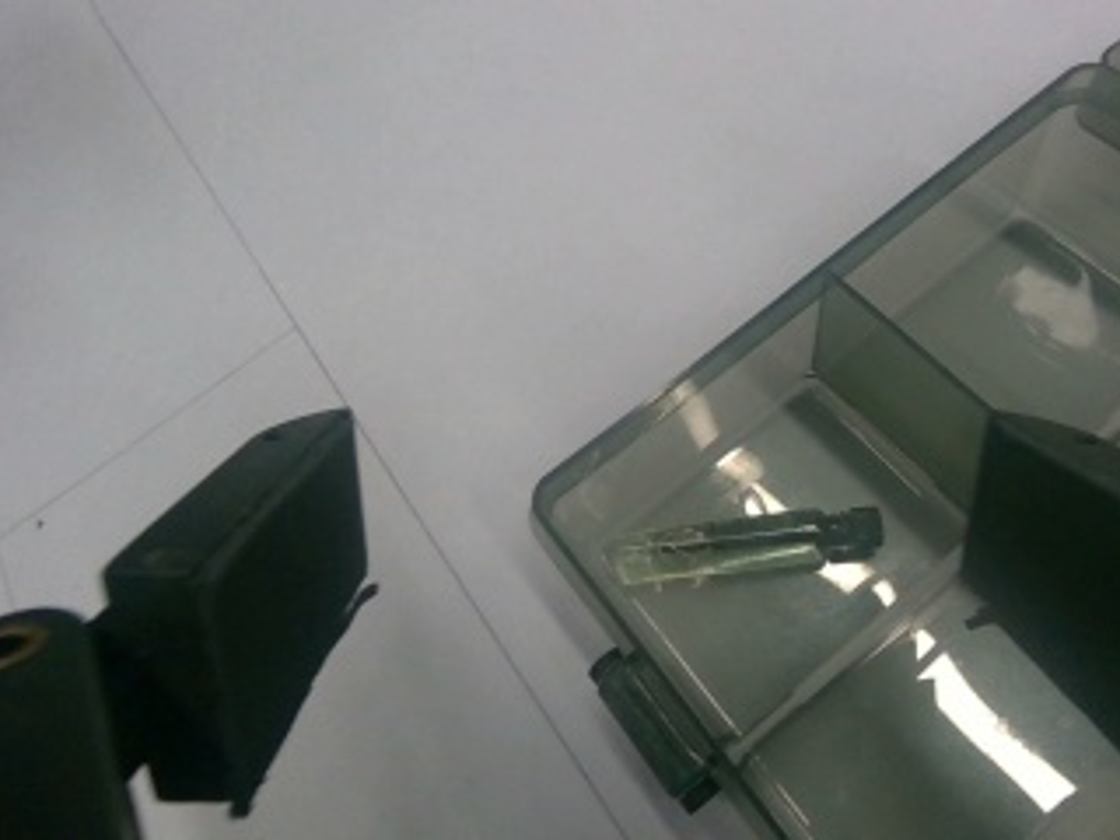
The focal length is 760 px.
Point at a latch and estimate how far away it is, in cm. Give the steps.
Position in the image: (649, 719)
Edge pixels: (606, 653), (713, 795)
Size in pixels = √((713 − 606)² + (795 − 653)²) = 178 px
Physical size ≈ 2.7 cm
Depth = focal length × physical size / size in pixels = 760 × 2.7 / 178 = 11.5 cm
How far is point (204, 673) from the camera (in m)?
0.066
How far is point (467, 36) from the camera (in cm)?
23.1
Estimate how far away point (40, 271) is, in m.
0.226
